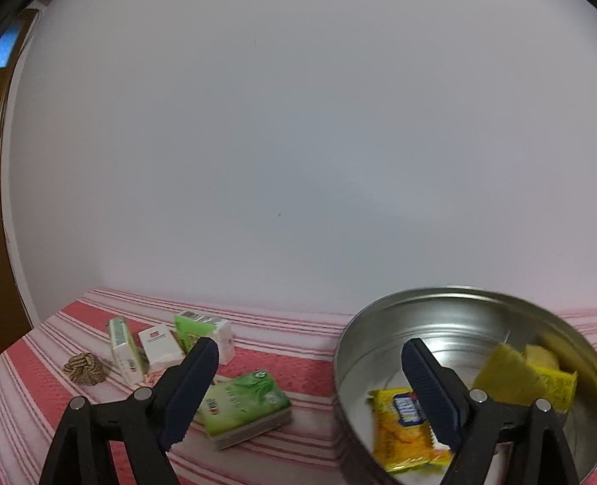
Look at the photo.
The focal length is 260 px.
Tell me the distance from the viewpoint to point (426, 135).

25.1 centimeters from the camera.

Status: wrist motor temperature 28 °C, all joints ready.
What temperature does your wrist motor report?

My wrist motor reports 28 °C.

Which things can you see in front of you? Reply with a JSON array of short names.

["metal pan", "yellow packets", "green and white packages", "small white box", "brown knotted ball", "striped cloth", "wall", "black gripper fingers"]

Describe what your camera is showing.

Two black grippers reach over a striped cloth with several small packages and a brown knotted ball on the left, and a round metal pan holding yellow packets on the right.

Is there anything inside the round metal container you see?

Yes, there is.

